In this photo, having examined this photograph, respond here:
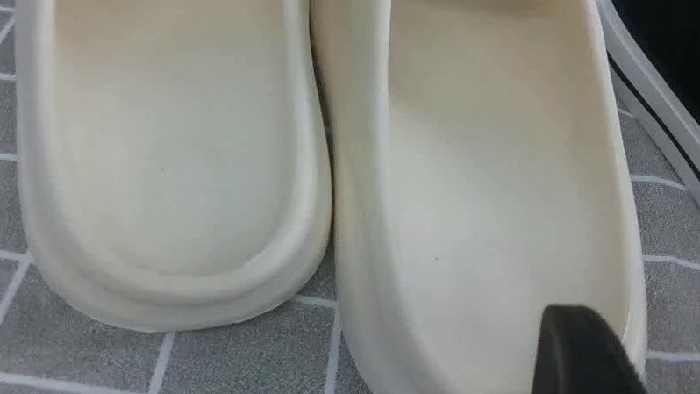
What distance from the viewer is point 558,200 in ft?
0.863

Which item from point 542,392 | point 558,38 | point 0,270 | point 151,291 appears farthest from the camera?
point 558,38

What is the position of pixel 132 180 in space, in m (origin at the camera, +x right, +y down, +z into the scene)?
(-0.067, -0.005, 0.243)

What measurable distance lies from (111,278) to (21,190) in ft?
0.162

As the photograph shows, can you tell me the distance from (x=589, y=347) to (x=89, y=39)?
229 millimetres

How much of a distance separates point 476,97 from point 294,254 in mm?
111

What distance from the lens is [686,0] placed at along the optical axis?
1.015ft

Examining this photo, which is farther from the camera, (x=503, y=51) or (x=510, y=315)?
(x=503, y=51)

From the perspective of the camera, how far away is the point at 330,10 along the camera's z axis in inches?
11.41

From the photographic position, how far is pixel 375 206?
0.231m

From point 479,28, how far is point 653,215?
0.330 feet

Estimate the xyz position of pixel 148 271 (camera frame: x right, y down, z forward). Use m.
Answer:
(-0.054, 0.020, 0.216)

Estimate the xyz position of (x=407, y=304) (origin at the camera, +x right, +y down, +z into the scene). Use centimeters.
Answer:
(1.5, 2.8, 20.9)

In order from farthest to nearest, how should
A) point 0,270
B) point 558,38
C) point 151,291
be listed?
point 558,38
point 0,270
point 151,291

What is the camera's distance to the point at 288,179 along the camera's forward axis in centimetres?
24.0

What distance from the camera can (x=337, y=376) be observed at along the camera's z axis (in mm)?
229

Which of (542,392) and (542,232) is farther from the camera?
(542,232)

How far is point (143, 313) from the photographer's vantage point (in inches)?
8.50

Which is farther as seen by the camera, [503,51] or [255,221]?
[503,51]

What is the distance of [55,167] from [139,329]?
5.1cm

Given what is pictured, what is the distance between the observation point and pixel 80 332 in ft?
0.746

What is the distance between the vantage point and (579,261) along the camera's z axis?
0.243 meters
